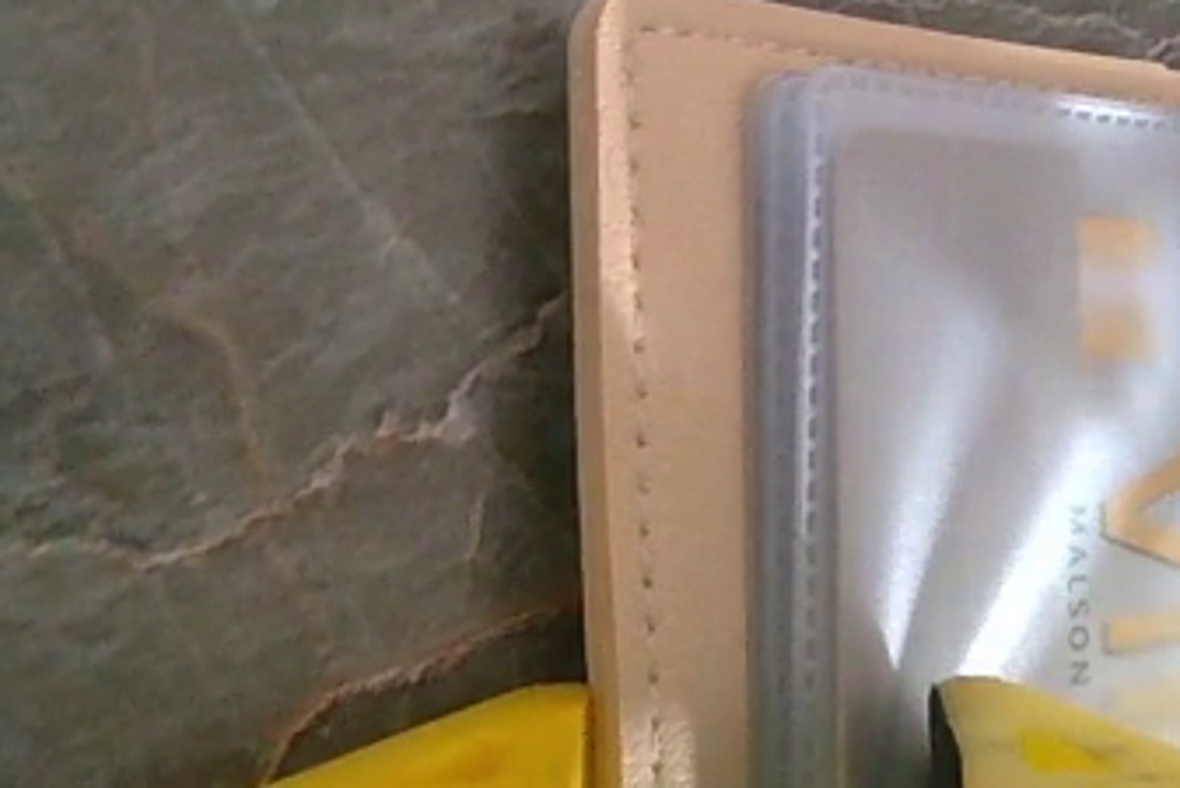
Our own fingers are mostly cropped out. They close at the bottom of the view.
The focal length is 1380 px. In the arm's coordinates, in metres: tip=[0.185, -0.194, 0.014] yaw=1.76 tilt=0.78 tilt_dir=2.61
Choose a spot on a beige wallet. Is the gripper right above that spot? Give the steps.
Beige wallet: pixel (674, 57)
Going straight down, the gripper lands at: (777, 761)
Gap right in the image: about -0.007 m
Gap up in the image: about 0.048 m
Image right, in the arm's axes = (cos(yaw), sin(yaw)) = (cos(1.76), sin(1.76)) = (-0.188, 0.982)
Image up, in the arm's axes = (-sin(yaw), cos(yaw)) = (-0.982, -0.188)
Move = gap right * image right + gap up * image up = -0.007 * (-0.188, 0.982) + 0.048 * (-0.982, -0.188) = (-0.046, -0.016) m
Goal = tip + move = (0.185, -0.194) + (-0.046, -0.016) = (0.139, -0.210) m
Length of the move = sqrt((-0.046)^2 + (-0.016)^2) = 0.049 m
Lined up (within 0.02 m)? 0.049 >= 0.02, so no
